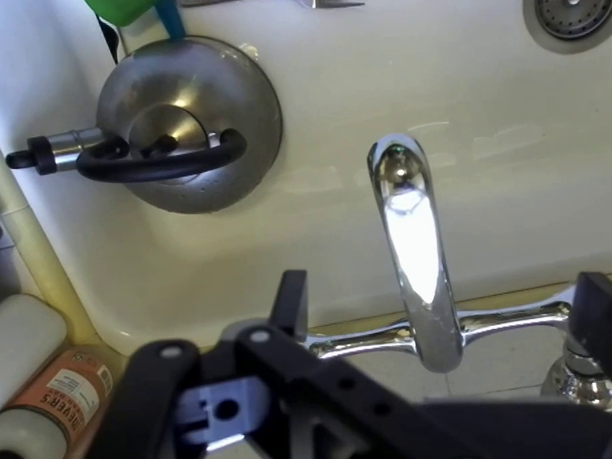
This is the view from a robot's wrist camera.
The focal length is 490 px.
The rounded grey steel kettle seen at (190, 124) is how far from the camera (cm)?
about 52.6 cm
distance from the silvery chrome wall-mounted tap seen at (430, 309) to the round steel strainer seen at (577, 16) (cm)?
about 47.7 cm
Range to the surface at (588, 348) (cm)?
about 14.2 cm
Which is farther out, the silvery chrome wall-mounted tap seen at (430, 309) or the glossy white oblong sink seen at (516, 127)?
the glossy white oblong sink
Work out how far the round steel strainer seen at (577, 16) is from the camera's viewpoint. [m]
about 0.544 m
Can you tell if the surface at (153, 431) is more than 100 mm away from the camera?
no
